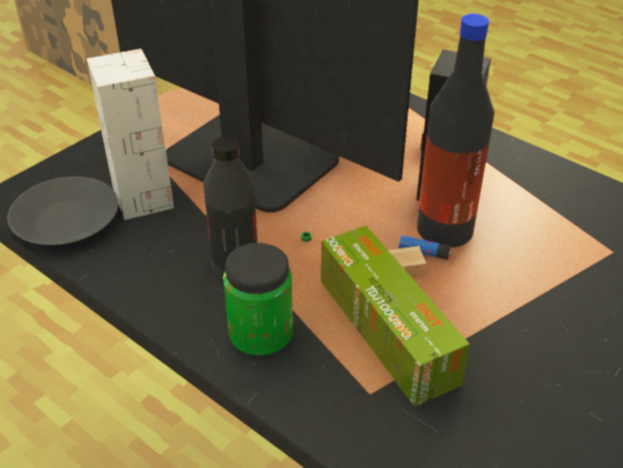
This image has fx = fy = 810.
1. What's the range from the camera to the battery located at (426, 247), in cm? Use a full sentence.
Along the camera's viewing axis, the battery located at (426, 247) is 102.4 cm out.
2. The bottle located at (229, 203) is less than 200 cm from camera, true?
Yes.
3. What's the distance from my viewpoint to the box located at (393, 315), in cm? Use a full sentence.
The camera sees the box located at (393, 315) at a depth of 86.4 cm.
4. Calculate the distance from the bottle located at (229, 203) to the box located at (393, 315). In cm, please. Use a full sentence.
Measured in 3D, the distance from the bottle located at (229, 203) to the box located at (393, 315) is 22.7 cm.
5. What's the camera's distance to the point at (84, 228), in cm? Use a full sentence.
In camera coordinates, the point at (84, 228) has a depth of 107.0 cm.
